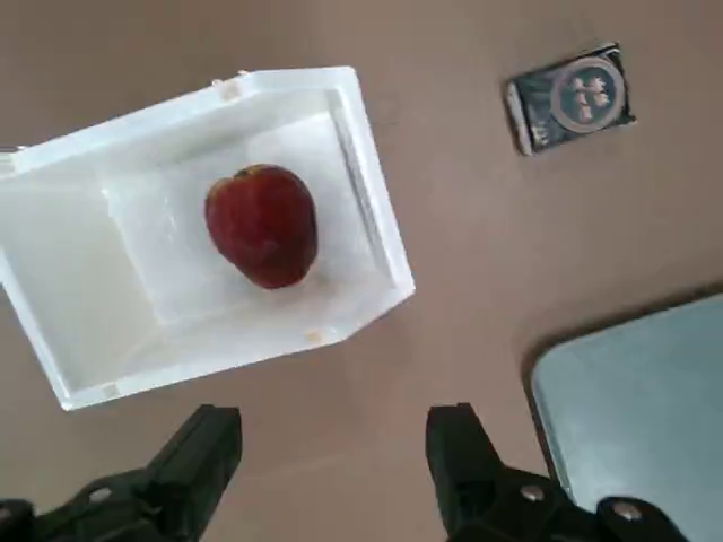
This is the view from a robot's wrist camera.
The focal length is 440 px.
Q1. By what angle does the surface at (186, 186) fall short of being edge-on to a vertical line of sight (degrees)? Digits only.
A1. 90

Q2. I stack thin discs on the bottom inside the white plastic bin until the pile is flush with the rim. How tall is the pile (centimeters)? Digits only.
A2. 11

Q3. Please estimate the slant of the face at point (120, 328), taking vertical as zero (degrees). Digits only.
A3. 0

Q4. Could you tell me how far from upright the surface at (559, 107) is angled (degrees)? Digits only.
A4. 87

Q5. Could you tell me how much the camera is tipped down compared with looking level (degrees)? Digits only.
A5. 76

